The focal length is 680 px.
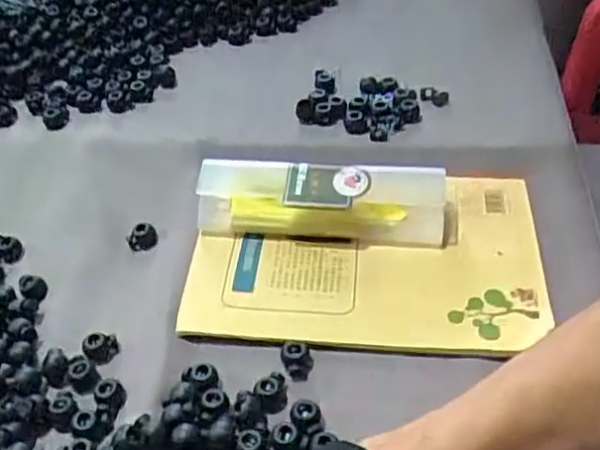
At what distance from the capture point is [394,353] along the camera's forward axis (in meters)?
0.38

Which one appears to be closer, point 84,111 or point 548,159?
point 548,159

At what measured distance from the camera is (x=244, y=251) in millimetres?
428

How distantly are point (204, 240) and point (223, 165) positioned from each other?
50 millimetres

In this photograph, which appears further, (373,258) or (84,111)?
(84,111)

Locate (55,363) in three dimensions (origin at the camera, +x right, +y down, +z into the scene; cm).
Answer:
(-13.5, 7.6, 36.9)

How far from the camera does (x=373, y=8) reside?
0.70 m

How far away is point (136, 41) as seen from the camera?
58.9 cm

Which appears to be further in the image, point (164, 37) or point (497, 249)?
point (164, 37)

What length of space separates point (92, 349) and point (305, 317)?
12.2cm

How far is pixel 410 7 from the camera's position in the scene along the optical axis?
724mm

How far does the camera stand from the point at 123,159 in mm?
491

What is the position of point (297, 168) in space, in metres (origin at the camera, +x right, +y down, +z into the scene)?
(-0.002, -0.035, 0.428)

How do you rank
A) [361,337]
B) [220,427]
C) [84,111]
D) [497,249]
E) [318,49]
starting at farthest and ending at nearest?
[318,49] → [84,111] → [497,249] → [361,337] → [220,427]

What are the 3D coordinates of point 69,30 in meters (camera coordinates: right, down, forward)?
(-0.207, -0.175, 0.603)

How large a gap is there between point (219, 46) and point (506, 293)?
34.5cm

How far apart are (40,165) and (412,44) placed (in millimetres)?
459

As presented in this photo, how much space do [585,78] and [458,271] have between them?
0.49 meters

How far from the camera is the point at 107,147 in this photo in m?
0.49

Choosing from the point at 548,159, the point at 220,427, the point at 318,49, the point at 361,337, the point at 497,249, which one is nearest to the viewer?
the point at 220,427

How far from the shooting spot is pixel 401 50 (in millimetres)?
769

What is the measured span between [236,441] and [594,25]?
0.63 meters

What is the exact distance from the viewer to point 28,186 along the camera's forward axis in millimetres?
493
